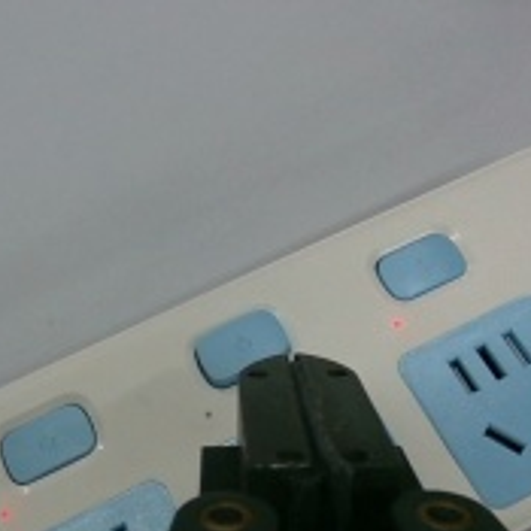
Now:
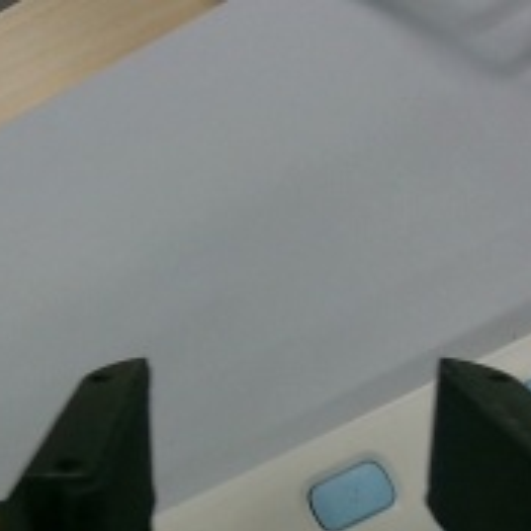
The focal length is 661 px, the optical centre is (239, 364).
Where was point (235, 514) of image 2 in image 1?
[113, 372]
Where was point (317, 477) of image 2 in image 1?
[203, 331]
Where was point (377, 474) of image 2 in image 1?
[269, 324]
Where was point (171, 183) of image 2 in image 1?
[56, 54]
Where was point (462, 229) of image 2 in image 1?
[366, 109]
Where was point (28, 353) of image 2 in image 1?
out of view
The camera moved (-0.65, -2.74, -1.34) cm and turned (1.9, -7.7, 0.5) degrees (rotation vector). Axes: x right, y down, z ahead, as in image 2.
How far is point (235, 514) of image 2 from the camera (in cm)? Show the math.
Same point in image 1: (113, 372)
Lens distortion: small
Without the rotation = (113, 372) rotated by (-1.9, 7.7, -0.5) degrees = (203, 394)
Disparity in y = 394 - 514 = -120 px
Pixels from centre = 394 - 364 = 30 px
Depth = (focal length * move down - pixels from centre * move ahead) / disparity = (661 * (-2.74) - 30 * (-1.34)) / (-120) = (-1811.14 - (-40.2)) / (-120) = -1770.94 / (-120) = 14.8 cm
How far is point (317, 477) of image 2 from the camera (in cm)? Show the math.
Same point in image 1: (203, 331)
Lens distortion: small
Without the rotation = (203, 331) rotated by (-1.9, 7.7, -0.5) degrees = (292, 353)
Disparity in y = 353 - 477 = -124 px
Pixels from centre = 353 - 364 = -11 px
Depth = (focal length * move down - pixels from centre * move ahead) / disparity = (661 * (-2.74) - (-11) * (-1.34)) / (-124) = (-1811.14 - 14.74) / (-124) = -1825.88 / (-124) = 14.7 cm
